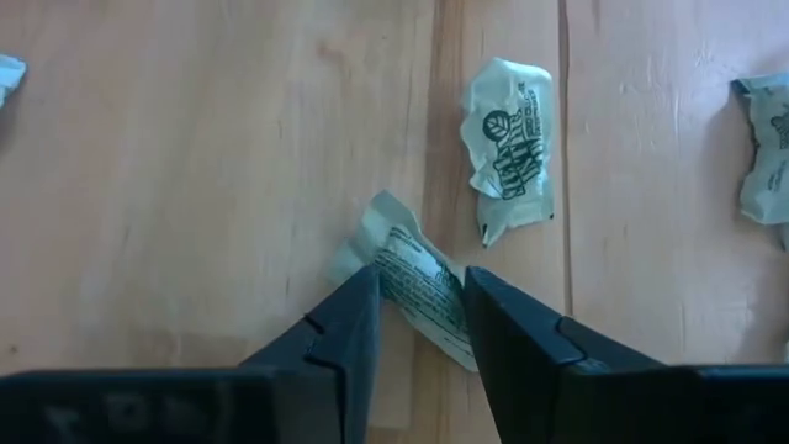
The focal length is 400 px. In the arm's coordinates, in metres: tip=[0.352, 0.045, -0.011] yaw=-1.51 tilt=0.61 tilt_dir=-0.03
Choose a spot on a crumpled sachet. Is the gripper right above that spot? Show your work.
Crumpled sachet: pixel (414, 278)
Spot straight below the gripper: (430, 288)
Gap right in the picture ≈ -0.005 m
Gap up in the picture ≈ 0.002 m
Picture right, in the arm's axes = (cos(yaw), sin(yaw)) = (cos(-1.51), sin(-1.51)) = (0.061, -0.998)
Picture up, in the arm's axes = (-sin(yaw), cos(yaw)) = (0.998, 0.061)
Move = gap right × picture right + gap up × picture up = -0.005 × (0.061, -0.998) + 0.002 × (0.998, 0.061) = (0.002, 0.005) m
Target = tip + move = (0.352, 0.045) + (0.002, 0.005) = (0.354, 0.050) m
Distance to move = √(0.002² + 0.005²) = 0.005 m
Lined up (within 0.02 m)? 0.005 < 0.02, so yes
